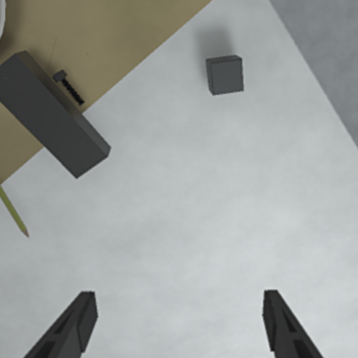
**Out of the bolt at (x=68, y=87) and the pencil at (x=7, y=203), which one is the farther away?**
The pencil

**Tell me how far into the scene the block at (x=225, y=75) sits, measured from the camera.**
329 mm

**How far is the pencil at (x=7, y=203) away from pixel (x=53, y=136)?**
117 mm

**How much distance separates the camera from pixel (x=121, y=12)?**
329 mm

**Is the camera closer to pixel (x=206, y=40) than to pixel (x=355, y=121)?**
Yep

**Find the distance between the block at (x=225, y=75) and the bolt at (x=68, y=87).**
159 mm

